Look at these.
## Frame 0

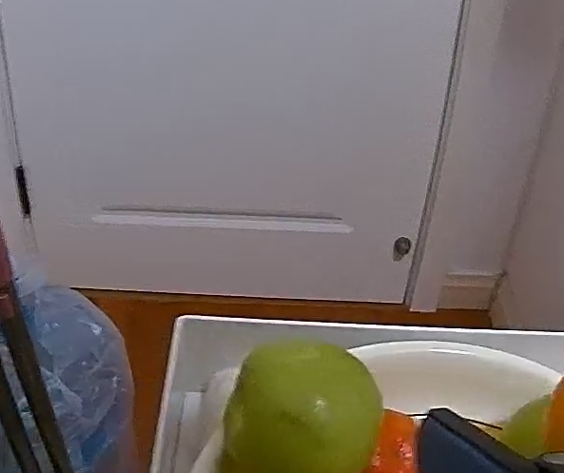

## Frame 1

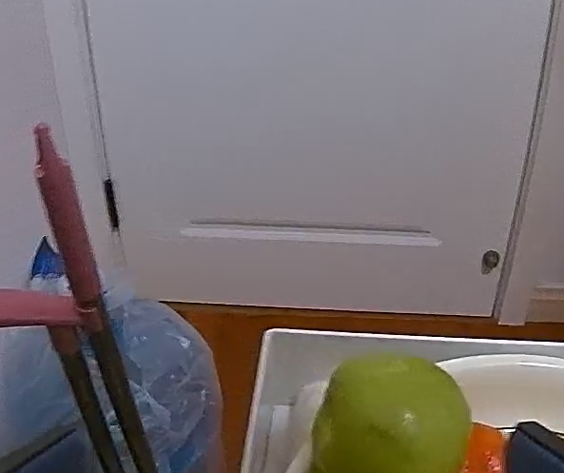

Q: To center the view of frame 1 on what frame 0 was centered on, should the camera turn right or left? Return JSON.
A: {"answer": "right"}
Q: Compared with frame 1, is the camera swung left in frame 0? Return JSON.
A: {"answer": "no"}
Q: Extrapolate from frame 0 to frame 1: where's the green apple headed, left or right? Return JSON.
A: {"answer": "right"}
